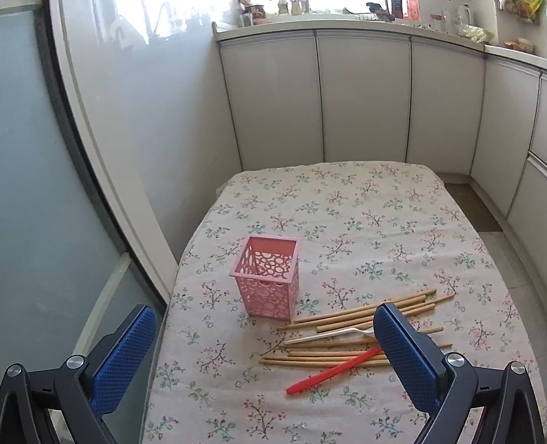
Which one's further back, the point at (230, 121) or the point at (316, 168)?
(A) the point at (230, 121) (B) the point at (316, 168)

(A) the point at (230, 121)

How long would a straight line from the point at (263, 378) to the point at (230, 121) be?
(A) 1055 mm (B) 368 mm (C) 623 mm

(A) 1055 mm

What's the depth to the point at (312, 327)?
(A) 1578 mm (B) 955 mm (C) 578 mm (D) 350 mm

(D) 350 mm

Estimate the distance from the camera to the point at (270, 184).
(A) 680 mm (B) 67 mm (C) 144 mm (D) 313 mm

(A) 680 mm

